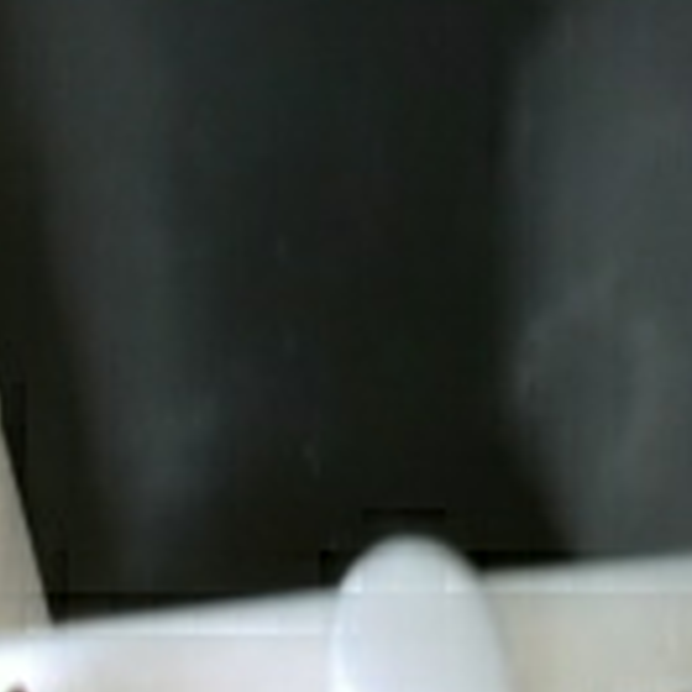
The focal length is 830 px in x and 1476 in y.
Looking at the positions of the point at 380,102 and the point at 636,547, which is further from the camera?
the point at 636,547

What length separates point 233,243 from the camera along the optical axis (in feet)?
0.47

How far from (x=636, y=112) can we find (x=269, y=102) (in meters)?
0.06

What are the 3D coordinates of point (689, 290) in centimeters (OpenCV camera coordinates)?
(6.5, -0.6, 15.8)

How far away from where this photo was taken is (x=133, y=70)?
0.13m

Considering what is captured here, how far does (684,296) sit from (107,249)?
106mm

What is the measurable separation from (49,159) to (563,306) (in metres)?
0.09

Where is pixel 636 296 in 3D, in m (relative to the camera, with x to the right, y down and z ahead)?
(0.055, -0.005, 0.157)

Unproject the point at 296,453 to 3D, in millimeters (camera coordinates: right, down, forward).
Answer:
(-10, 12, 160)

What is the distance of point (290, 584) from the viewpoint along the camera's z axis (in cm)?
17.1

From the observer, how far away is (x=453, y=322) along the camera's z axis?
0.15 metres

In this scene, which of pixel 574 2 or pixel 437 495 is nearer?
pixel 574 2

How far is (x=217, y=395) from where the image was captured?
154 millimetres

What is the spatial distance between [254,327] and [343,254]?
18 millimetres

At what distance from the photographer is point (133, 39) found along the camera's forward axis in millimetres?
130

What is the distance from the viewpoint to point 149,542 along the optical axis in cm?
16.4

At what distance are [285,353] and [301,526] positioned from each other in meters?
0.03

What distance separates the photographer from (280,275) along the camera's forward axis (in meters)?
0.15

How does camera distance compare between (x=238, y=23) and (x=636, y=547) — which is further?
(x=636, y=547)

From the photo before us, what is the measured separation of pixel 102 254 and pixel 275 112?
0.109 feet

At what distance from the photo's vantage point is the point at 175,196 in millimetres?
139
